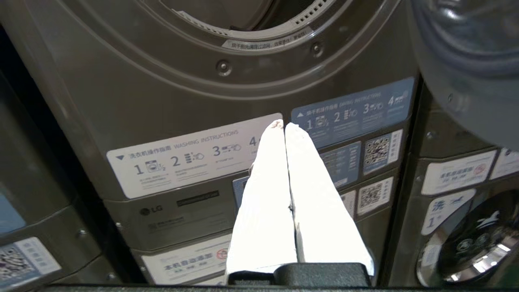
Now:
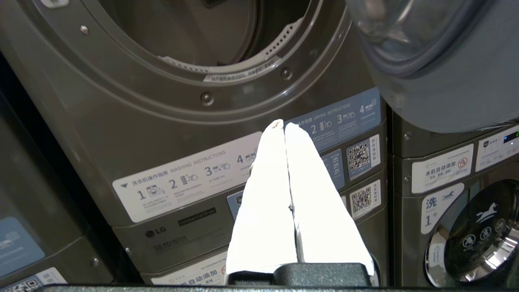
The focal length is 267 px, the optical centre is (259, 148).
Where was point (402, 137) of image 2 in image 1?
[424, 136]
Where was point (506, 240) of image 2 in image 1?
[498, 246]
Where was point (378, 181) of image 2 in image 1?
[390, 178]
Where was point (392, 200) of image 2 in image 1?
[398, 199]
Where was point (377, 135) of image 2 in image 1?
[400, 131]
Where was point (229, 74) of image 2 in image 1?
[251, 41]
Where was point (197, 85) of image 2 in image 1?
[215, 50]
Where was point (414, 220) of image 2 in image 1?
[417, 221]
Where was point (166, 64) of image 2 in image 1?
[181, 20]
